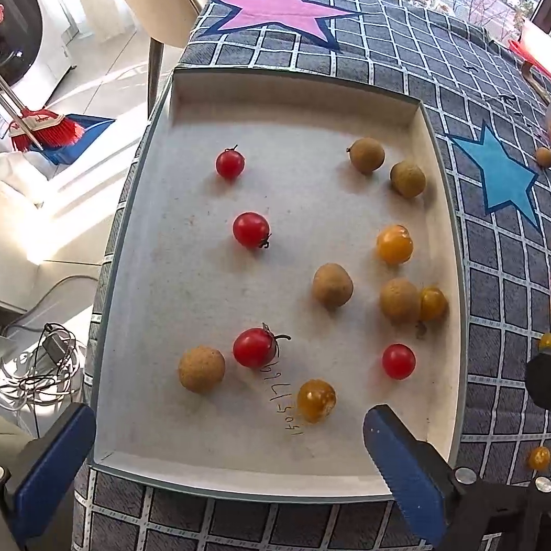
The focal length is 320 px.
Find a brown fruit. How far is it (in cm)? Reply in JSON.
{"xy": [202, 365], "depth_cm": 17.1}
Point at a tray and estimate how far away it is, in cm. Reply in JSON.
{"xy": [185, 287], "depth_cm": 20.4}
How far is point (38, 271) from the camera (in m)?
0.836
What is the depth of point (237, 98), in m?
0.232
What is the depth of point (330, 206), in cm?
21.0
